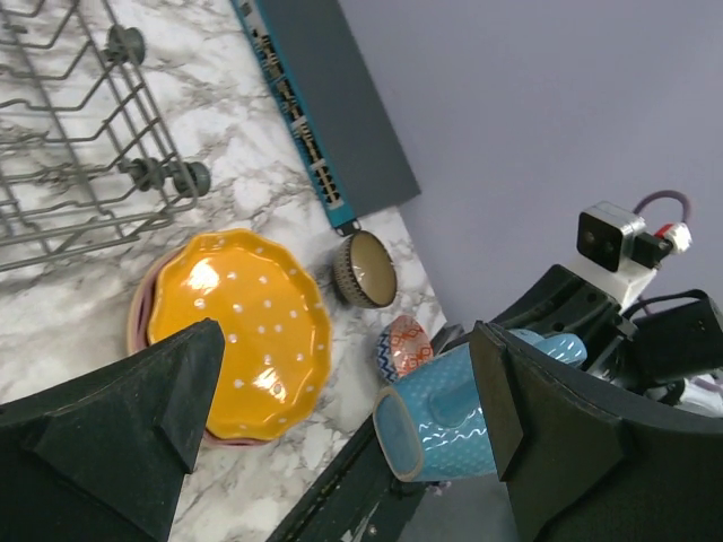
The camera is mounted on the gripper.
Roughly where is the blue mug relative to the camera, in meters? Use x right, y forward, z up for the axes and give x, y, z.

[0.034, 0.227, -0.077]

